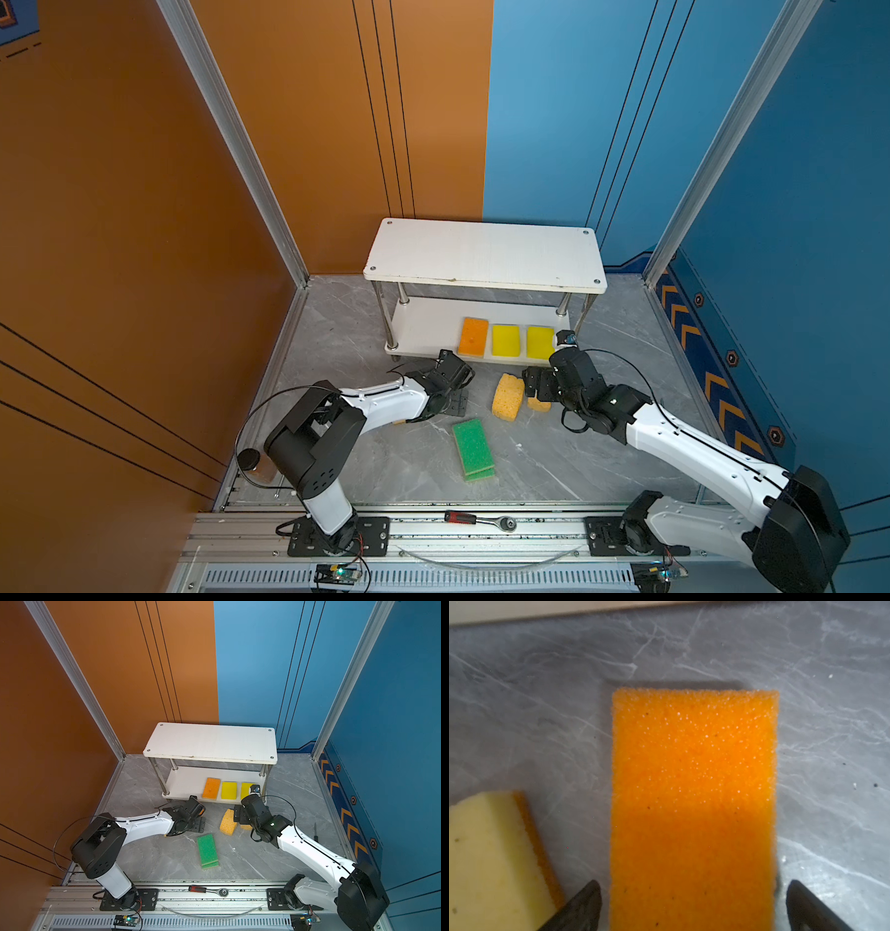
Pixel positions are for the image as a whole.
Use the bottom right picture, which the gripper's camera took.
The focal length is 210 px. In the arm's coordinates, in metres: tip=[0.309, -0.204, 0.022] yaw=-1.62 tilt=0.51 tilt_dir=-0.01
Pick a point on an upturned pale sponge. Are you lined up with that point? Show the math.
Upturned pale sponge: pixel (470, 876)
Spot straight below the gripper: (692, 894)
Error right in the image ≈ -0.091 m
Error up in the image ≈ 0.013 m
Image right, in the arm's axes = (cos(yaw), sin(yaw)) = (cos(-1.62), sin(-1.62)) = (-0.049, -0.999)
Image up, in the arm's axes = (-sin(yaw), cos(yaw)) = (0.999, -0.049)
Move = error right × image right + error up × image up = -0.091 × (-0.049, -0.999) + 0.013 × (0.999, -0.049) = (0.017, 0.090) m
Target = tip + move = (0.309, -0.204) + (0.017, 0.090) = (0.326, -0.114) m
Length of the move = √(0.017² + 0.090²) = 0.092 m
Lined up (within 0.02 m)? 0.092 ≥ 0.02, so no
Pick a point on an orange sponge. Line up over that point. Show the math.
Orange sponge: pixel (694, 818)
Spot straight below the gripper: (692, 894)
Error right in the image ≈ 0.001 m
Error up in the image ≈ 0.034 m
Image right, in the arm's axes = (cos(yaw), sin(yaw)) = (cos(-1.62), sin(-1.62)) = (-0.049, -0.999)
Image up, in the arm's axes = (-sin(yaw), cos(yaw)) = (0.999, -0.049)
Move = error right × image right + error up × image up = 0.001 × (-0.049, -0.999) + 0.034 × (0.999, -0.049) = (0.034, -0.003) m
Target = tip + move = (0.309, -0.204) + (0.034, -0.003) = (0.343, -0.207) m
Length of the move = √(0.034² + (-0.003)²) = 0.034 m
Lined up to begin with (within 0.02 m)? 0.034 ≥ 0.02, so no
